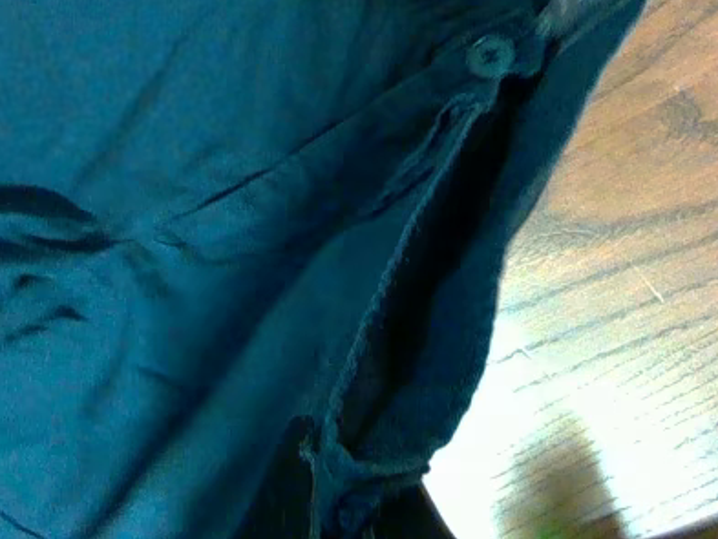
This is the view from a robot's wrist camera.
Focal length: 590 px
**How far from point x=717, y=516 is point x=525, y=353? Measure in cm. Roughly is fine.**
roughly 12 centimetres

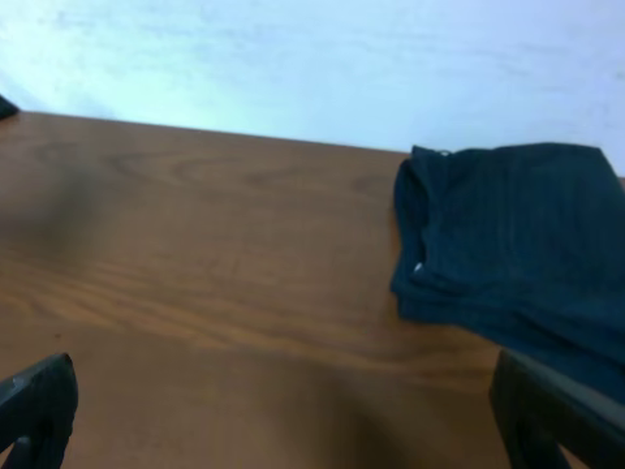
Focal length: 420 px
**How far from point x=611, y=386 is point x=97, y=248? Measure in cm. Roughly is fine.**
roughly 49 centimetres

